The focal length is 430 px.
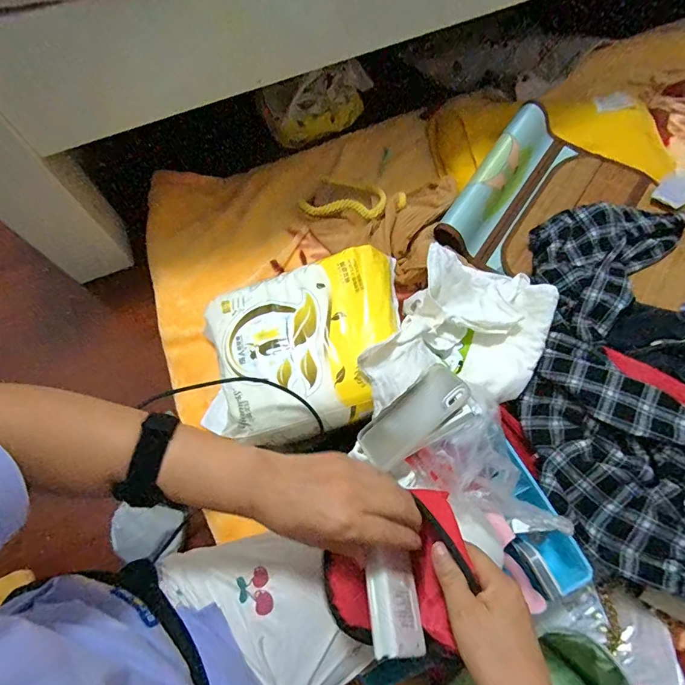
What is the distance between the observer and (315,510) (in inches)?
12.39

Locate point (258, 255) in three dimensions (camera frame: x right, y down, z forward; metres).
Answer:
(-0.163, -0.167, 0.821)

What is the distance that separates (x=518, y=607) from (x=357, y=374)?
31.2 centimetres

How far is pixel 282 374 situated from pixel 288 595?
26.2 cm

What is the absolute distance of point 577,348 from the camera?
0.622m

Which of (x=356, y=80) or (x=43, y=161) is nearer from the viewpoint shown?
(x=43, y=161)

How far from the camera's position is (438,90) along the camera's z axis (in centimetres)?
101.3

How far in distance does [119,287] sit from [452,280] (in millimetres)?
662

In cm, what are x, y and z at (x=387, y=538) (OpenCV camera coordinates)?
(3.4, 15.0, 32.5)

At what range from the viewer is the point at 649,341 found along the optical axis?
1.999 feet

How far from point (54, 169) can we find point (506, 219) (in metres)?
0.779

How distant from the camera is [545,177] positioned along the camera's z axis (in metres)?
0.804

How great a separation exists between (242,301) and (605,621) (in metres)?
0.666

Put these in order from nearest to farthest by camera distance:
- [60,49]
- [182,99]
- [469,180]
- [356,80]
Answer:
1. [60,49]
2. [182,99]
3. [469,180]
4. [356,80]

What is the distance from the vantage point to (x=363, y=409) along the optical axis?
578 millimetres

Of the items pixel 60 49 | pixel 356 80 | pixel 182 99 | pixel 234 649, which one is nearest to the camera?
pixel 234 649

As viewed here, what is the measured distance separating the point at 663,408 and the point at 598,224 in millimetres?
320

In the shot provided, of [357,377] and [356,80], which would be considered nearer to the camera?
[357,377]

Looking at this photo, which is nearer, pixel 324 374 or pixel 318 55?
pixel 324 374

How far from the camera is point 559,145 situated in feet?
2.706

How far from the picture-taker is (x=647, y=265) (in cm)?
71.1

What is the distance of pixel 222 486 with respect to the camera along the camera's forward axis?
1.054ft

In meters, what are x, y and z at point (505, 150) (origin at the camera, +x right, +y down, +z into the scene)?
(0.292, -0.345, 0.761)
